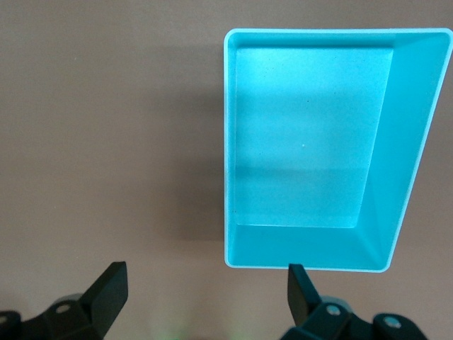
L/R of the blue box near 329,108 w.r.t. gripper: right
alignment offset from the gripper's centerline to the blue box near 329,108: 0.17 m to the right, then 0.12 m up
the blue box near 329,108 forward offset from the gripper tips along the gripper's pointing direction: 0.26 m
